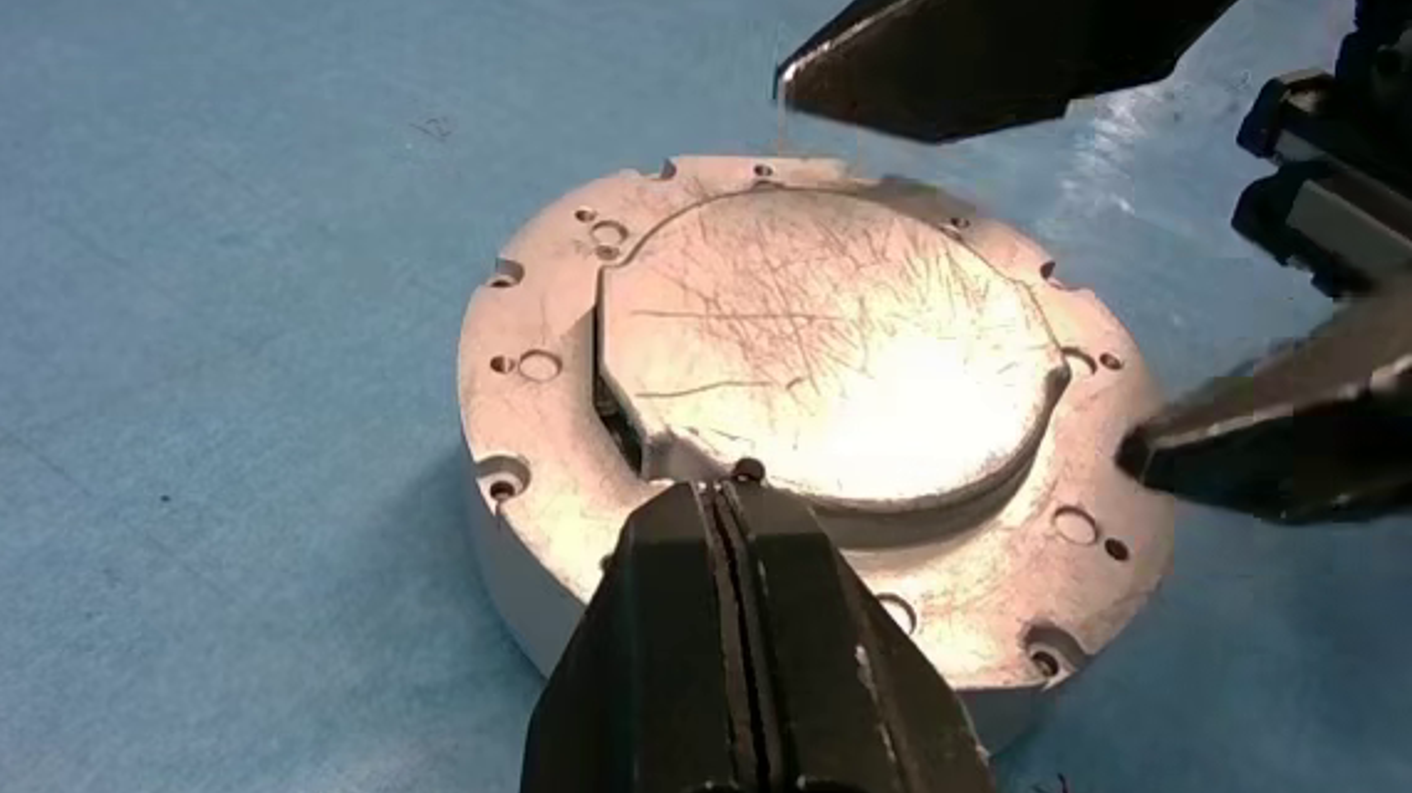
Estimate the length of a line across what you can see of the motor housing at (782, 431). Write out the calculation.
True size ~ 8.6 cm
Opposite edges: (460, 377), (1171, 498)
Size in the image = sqrt((1171 - 460)**2 + (498 - 377)**2) = 721 px
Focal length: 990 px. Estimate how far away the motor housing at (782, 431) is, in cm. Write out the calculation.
Depth = focal length * true size / size in the image = 990 * 8.6 / 721 = 11.8 cm
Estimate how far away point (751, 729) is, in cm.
6.5
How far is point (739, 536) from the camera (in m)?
0.09
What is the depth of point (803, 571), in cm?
7.7
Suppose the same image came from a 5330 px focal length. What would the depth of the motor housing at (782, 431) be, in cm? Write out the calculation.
Depth = focal length * true size / size in the image = 5330 * 8.6 / 721 = 63.6 cm
